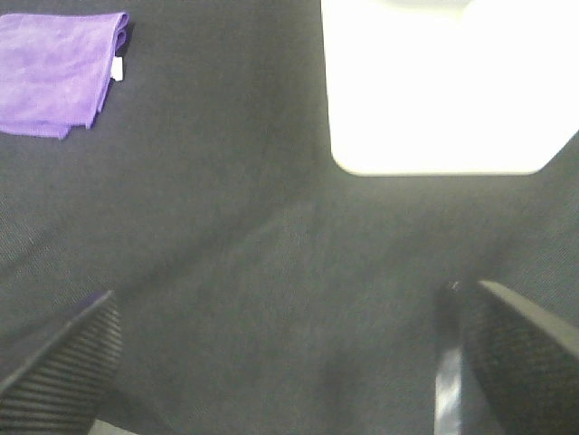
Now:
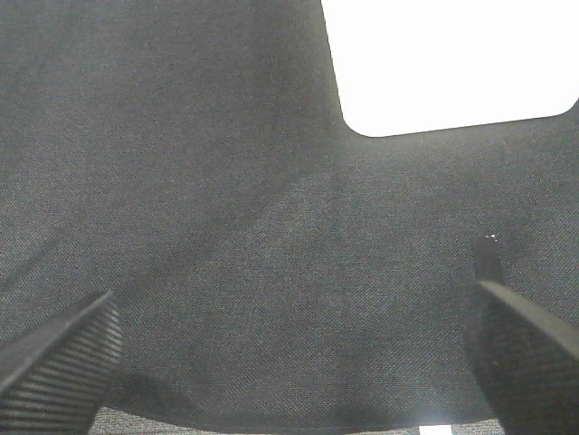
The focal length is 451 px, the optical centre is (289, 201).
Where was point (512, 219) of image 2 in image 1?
[474, 270]
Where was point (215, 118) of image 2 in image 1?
[208, 135]
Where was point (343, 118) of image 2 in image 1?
[330, 151]
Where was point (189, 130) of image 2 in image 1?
[181, 145]
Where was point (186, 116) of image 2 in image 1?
[180, 129]
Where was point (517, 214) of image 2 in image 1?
[480, 266]
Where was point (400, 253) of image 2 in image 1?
[368, 292]
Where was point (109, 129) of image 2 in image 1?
[102, 133]
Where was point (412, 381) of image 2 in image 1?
[365, 416]
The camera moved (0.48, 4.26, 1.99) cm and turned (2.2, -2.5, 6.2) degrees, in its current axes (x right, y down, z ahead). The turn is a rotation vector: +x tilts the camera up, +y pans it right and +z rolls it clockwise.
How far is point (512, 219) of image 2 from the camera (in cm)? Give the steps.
In image 1: (474, 270)
Lens distortion: small
Corrected for the turn = (474, 270) rotated by (-2.2, 2.5, -6.2) degrees = (506, 267)
Disparity in y = 267 - 219 = 48 px
Pixels from centre = 267 - 201 = 66 px
Depth = (focal length · move down - pixels from centre · move ahead) / disparity = (451 · 4.26 - 66 · 1.99) / 48 = (1921.26 - 131.34) / 48 = 1789.92 / 48 = 37.3 cm
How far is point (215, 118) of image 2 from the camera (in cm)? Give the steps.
In image 1: (208, 135)
Lens distortion: small
Corrected for the turn = (208, 135) rotated by (-2.2, 2.5, -6.2) degrees = (223, 161)
Disparity in y = 161 - 118 = 43 px
Pixels from centre = 161 - 201 = -40 px
Depth = (focal length · move down - pixels from centre · move ahead) / disparity = (451 · 4.26 - (-40) · 1.99) / 43 = (1921.26 - (-79.6)) / 43 = 2000.86 / 43 = 46.5 cm
